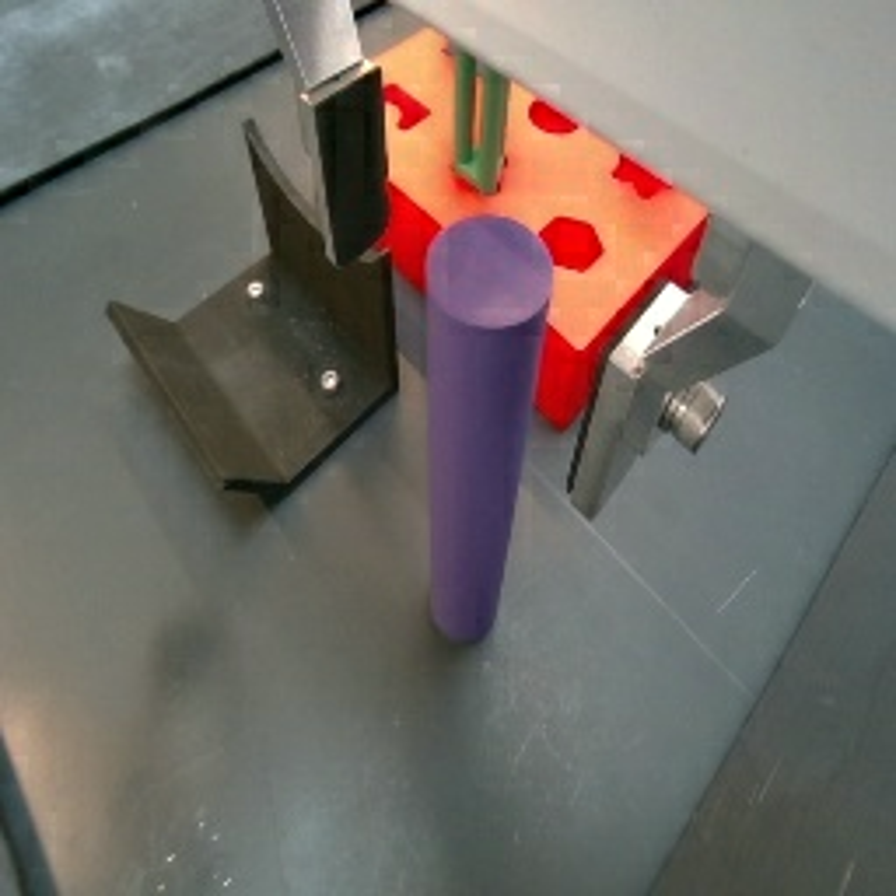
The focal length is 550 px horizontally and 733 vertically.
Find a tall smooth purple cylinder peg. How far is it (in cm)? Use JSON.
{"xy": [491, 278], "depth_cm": 13.4}
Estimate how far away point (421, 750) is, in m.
0.228
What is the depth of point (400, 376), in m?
0.317
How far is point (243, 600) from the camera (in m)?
0.257
